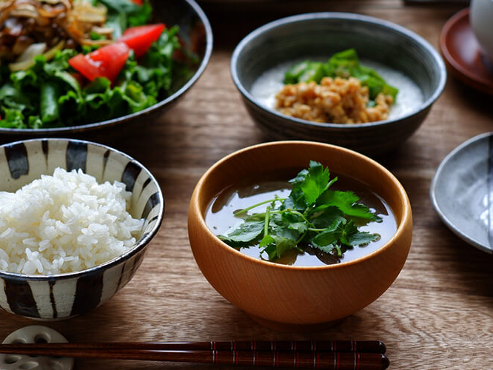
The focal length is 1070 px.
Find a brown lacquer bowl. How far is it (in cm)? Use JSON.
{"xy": [286, 281], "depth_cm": 54.9}
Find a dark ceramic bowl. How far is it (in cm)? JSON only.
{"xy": [17, 176], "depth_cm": 63.5}
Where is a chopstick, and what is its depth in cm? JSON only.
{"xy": [205, 346], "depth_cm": 58.5}
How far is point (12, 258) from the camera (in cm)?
57.9
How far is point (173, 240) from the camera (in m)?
0.68
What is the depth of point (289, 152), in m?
0.63
